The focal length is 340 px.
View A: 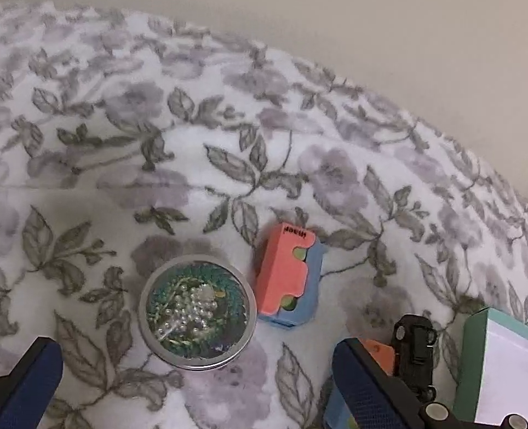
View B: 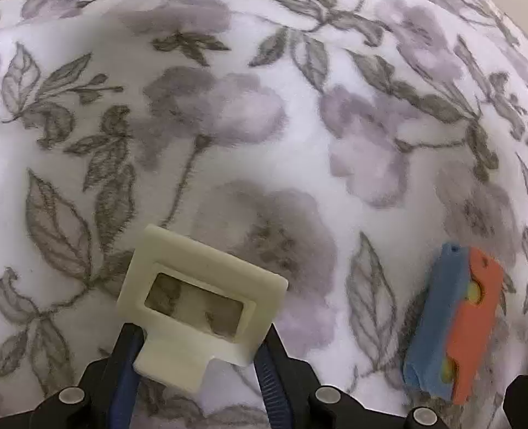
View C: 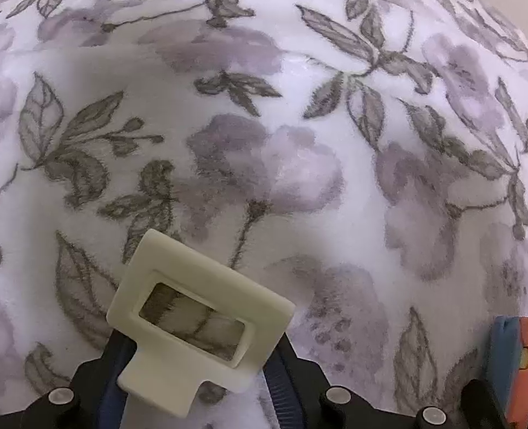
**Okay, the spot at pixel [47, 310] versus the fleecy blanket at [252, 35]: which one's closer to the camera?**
spot at pixel [47, 310]

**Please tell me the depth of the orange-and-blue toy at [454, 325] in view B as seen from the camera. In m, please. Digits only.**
0.126

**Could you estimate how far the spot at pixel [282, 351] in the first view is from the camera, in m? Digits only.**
0.214

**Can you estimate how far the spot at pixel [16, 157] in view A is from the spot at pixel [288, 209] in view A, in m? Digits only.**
0.248

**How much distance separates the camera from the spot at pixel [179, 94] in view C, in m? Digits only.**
0.147

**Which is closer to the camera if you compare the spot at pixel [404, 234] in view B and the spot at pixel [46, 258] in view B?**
spot at pixel [46, 258] in view B

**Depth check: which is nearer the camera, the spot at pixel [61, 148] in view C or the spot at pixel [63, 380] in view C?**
spot at pixel [63, 380] in view C

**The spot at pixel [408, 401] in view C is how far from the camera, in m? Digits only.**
0.125

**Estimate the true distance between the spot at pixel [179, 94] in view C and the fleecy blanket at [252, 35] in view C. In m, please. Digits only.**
0.057

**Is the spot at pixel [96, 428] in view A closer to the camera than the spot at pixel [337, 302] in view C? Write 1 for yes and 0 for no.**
0

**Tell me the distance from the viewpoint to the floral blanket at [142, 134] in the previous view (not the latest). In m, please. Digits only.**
0.144

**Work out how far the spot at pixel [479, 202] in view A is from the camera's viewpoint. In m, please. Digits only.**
0.356

